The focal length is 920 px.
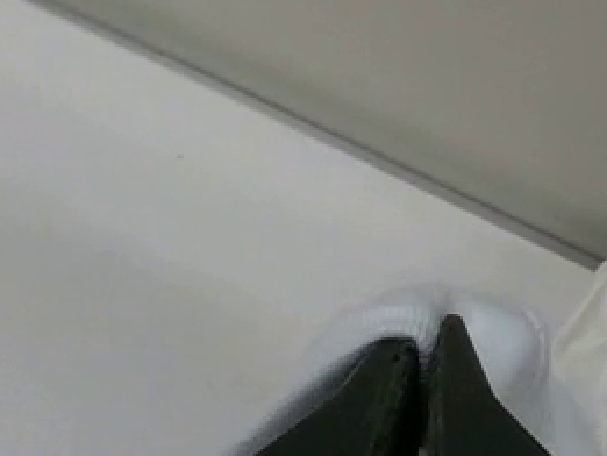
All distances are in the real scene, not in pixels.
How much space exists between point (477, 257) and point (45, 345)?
1.133ft

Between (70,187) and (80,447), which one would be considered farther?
(70,187)

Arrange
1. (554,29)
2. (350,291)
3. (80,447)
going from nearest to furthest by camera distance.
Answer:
1. (80,447)
2. (554,29)
3. (350,291)

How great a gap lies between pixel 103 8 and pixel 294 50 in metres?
0.20

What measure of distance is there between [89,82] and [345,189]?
24.0 centimetres

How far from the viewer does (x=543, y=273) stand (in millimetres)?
773

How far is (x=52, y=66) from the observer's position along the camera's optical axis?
83.7 centimetres

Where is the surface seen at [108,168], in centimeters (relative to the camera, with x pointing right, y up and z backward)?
(-15.4, 4.8, -77.4)

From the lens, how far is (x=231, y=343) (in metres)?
0.69

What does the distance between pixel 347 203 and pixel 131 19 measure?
278mm

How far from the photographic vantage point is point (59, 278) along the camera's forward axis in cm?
70.1

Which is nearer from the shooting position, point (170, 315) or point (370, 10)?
point (170, 315)

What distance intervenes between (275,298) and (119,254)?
121mm

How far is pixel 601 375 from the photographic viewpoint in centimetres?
51.1

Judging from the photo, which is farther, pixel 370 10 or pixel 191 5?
pixel 191 5

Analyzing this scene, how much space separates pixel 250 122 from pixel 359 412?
29.25 inches

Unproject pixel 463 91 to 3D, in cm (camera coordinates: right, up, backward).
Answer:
(13.5, 11.5, -76.1)

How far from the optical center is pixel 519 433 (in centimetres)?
9.2

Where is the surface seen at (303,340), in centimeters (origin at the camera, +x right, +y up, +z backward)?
(0.2, -8.4, -69.6)

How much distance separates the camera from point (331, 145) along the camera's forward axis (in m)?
0.83

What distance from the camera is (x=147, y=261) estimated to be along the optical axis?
2.365ft

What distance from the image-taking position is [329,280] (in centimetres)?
73.6

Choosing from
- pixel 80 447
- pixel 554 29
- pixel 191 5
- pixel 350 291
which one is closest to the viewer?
pixel 80 447
